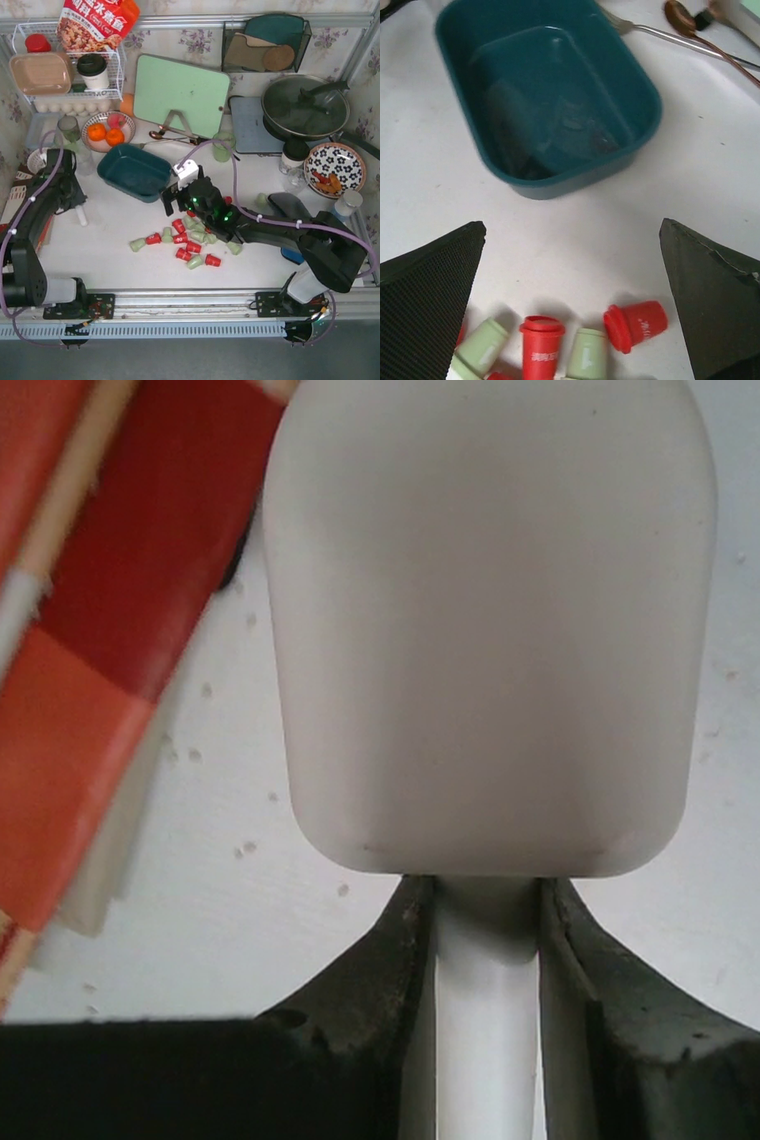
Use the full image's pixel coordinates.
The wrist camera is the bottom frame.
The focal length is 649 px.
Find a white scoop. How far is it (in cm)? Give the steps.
Pixel: (489, 627)
Opposite edges: (273, 628), (703, 628)
Size in the image = 703 - 273 = 430 px
Actual size ~ 7.2 cm
Distance from the camera = focal length * actual size / size in the image = 649 * 7.2 / 430 = 10.9 cm
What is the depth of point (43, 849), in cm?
20.7
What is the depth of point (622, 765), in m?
0.111
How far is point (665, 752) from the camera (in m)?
0.111
